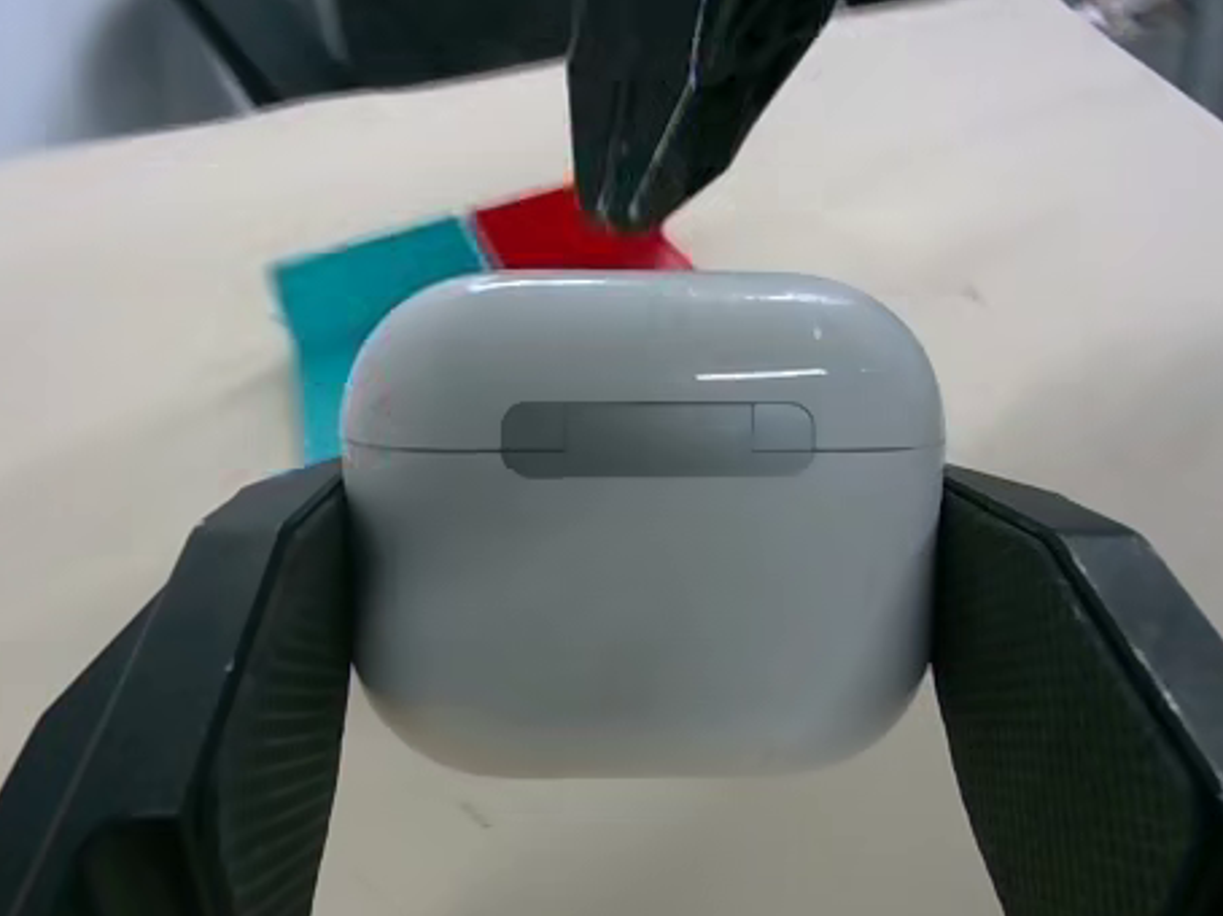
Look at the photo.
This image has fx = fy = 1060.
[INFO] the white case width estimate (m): 0.050
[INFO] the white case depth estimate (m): 0.088
